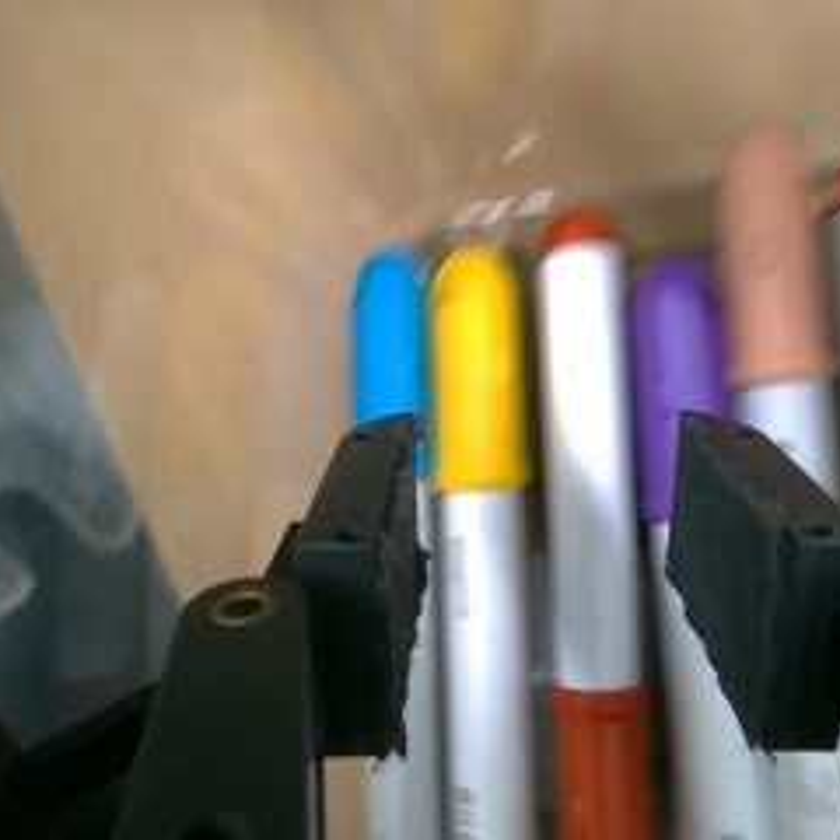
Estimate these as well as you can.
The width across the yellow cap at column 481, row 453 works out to 1.6 centimetres.
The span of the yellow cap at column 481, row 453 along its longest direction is 4.6 centimetres.
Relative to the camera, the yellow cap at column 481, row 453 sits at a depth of 13.9 centimetres.
